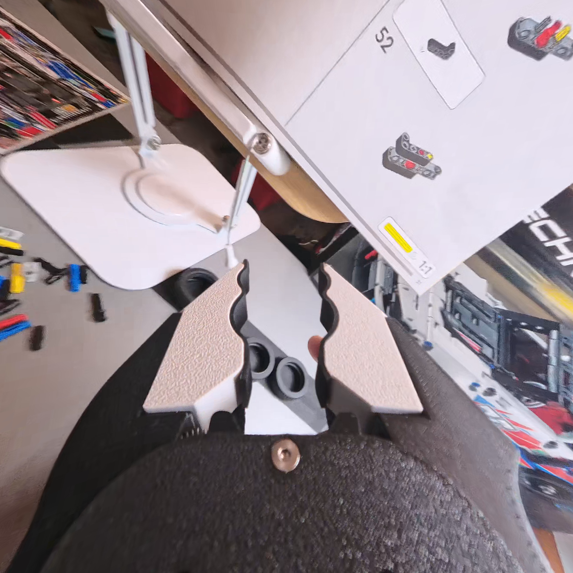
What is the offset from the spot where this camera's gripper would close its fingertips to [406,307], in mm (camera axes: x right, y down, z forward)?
(142, 39, 134)

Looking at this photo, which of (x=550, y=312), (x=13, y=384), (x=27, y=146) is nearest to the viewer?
(x=13, y=384)

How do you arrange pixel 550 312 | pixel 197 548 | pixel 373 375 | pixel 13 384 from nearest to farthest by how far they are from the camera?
pixel 197 548 → pixel 373 375 → pixel 13 384 → pixel 550 312

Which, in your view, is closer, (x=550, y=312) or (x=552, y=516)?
(x=550, y=312)

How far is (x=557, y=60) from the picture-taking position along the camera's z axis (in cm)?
11.6

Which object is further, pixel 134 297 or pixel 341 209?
pixel 134 297

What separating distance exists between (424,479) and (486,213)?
15.1 centimetres

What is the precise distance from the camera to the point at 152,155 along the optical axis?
0.30m

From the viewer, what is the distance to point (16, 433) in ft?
0.46

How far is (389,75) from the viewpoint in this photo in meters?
0.13

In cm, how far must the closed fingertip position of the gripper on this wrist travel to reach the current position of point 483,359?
24.3

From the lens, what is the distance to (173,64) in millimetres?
136

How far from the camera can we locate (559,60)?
11.6cm

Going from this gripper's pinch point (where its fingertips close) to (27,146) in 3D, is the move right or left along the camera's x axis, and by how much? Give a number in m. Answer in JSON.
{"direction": "left", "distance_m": 0.248}

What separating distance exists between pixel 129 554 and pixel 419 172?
179 millimetres

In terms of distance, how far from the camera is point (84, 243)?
21.2 cm

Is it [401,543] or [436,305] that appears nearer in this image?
[401,543]

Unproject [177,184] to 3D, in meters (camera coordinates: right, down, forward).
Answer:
(-0.135, -0.126, 0.297)

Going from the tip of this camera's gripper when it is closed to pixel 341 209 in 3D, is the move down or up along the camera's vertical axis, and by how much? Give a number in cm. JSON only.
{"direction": "up", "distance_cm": 3.3}

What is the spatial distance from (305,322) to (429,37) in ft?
0.88

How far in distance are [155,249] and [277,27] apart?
20.2 centimetres

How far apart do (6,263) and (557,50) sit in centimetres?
35.1

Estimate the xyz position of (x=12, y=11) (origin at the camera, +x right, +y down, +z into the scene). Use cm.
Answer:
(-34.3, -34.4, 30.1)

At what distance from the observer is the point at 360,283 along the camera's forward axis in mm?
317

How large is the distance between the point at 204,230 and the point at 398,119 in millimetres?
231

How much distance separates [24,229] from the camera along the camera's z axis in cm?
19.4

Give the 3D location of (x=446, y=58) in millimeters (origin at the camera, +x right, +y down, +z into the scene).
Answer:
(81, -115, 122)
